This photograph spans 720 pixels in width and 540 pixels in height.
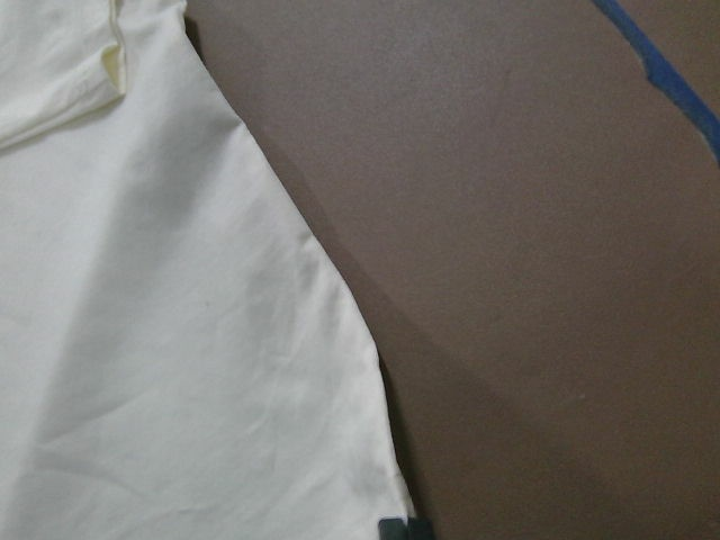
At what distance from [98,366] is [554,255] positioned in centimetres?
19.8

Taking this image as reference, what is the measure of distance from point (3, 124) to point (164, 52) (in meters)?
0.101

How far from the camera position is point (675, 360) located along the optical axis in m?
0.177

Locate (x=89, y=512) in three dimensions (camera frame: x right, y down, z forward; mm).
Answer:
(-115, 104, 220)

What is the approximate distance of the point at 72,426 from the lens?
9.01 inches

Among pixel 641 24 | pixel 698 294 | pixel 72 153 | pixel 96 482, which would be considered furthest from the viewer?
pixel 72 153

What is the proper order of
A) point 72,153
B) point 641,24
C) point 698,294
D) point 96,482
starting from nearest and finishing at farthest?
point 698,294 < point 641,24 < point 96,482 < point 72,153

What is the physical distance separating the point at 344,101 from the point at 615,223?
0.394ft

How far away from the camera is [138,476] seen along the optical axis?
217mm

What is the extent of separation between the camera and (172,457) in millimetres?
214

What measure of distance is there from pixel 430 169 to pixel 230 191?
0.087m

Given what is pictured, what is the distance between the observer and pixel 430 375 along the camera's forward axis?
197mm

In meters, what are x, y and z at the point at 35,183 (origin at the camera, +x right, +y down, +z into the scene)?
(-0.164, -0.042, 0.260)

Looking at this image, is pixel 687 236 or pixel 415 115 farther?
pixel 415 115

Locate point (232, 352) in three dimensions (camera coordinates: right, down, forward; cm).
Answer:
(-5.3, 3.5, 21.5)

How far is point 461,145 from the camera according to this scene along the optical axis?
209mm

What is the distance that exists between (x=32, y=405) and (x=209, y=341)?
9.4cm

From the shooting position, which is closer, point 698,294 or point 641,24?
point 698,294

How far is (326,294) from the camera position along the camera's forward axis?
208mm

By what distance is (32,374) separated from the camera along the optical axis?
240 mm

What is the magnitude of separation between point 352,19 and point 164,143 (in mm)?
101

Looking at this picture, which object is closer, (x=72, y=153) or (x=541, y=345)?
(x=541, y=345)

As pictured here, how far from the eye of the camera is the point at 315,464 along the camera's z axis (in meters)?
0.199
